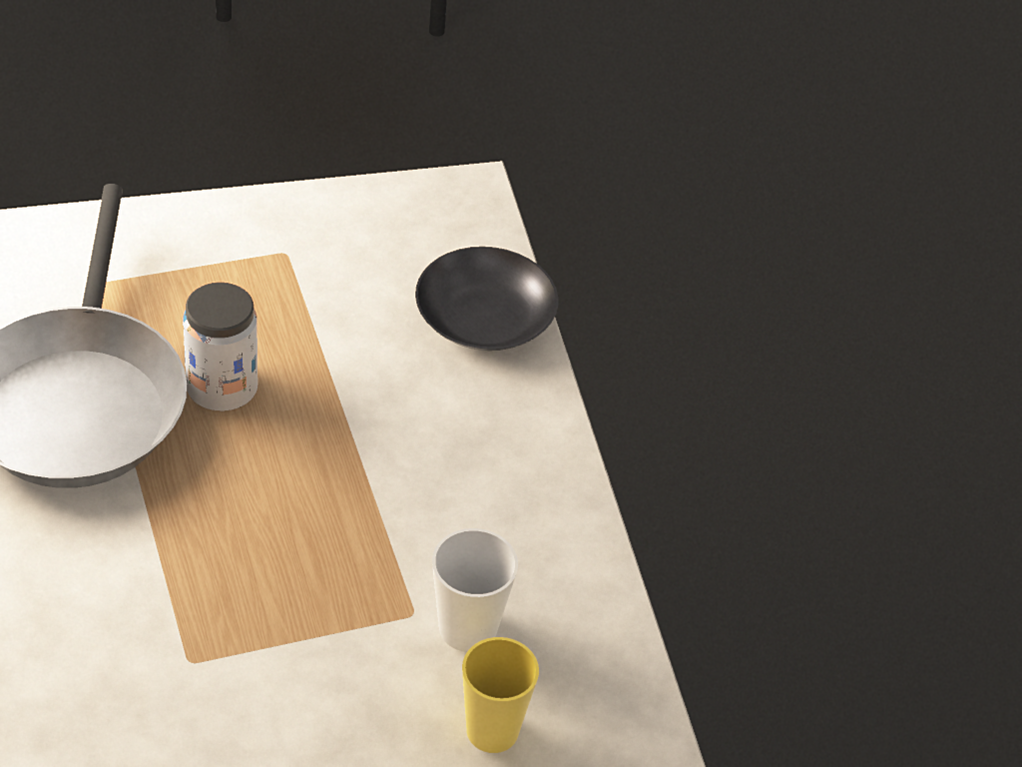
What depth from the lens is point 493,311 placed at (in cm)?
242.2

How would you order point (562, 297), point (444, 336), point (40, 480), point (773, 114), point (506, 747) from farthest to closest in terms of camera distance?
point (773, 114)
point (562, 297)
point (444, 336)
point (40, 480)
point (506, 747)

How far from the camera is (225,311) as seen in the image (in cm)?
221.8

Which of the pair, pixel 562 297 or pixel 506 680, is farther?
pixel 562 297

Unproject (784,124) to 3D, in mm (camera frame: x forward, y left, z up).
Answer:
(3762, -478, 452)

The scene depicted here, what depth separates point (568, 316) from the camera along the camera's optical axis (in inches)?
134.09

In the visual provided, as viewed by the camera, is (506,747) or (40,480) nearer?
(506,747)

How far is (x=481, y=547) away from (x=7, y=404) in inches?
21.70

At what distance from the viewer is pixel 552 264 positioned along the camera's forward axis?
348.2cm

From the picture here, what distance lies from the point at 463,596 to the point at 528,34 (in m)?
2.025

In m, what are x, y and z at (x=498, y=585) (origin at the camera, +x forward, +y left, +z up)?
(2.107, 0.012, -0.198)

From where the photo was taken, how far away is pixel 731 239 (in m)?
3.555

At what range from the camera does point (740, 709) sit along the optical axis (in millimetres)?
2929

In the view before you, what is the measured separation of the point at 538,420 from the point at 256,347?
312 mm

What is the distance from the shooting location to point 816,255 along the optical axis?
3.545 m

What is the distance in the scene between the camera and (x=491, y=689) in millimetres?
2044

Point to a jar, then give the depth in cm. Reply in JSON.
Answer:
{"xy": [221, 347], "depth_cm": 221.5}

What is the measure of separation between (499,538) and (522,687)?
147mm
